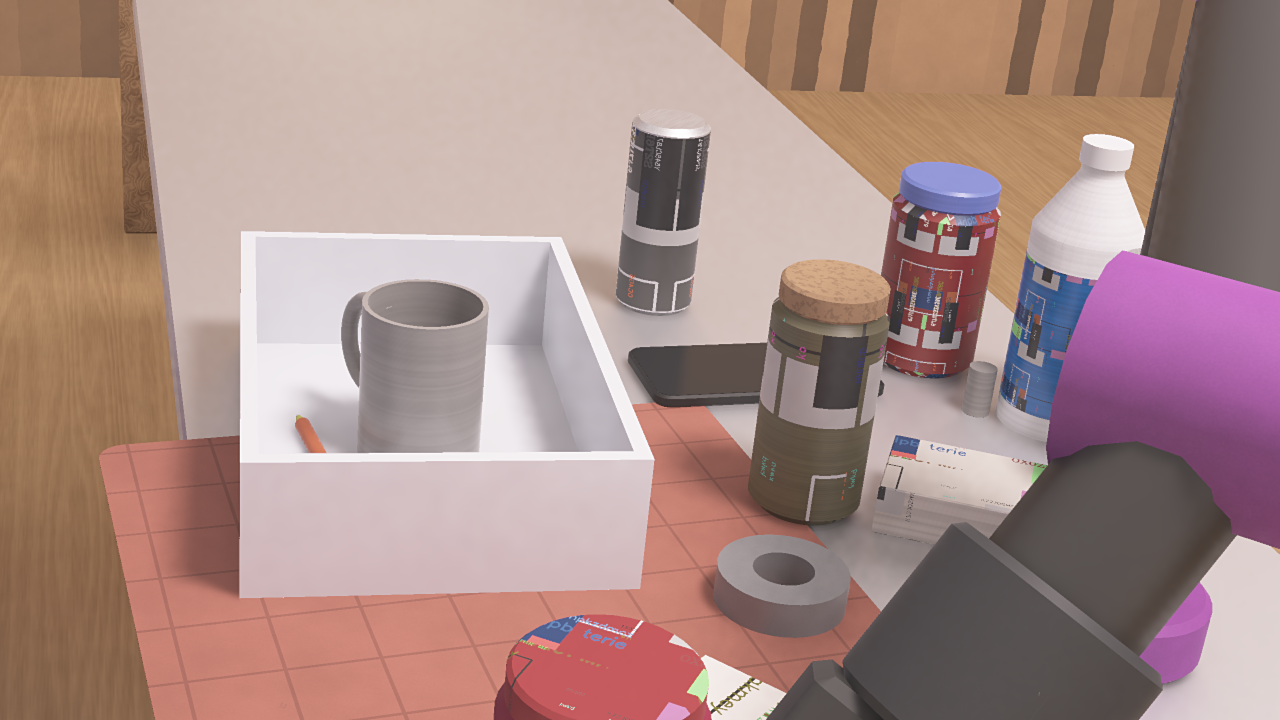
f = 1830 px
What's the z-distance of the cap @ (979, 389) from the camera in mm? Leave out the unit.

1154

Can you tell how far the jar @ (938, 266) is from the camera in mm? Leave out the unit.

1171

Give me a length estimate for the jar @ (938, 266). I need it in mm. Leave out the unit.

141

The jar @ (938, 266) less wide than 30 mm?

no

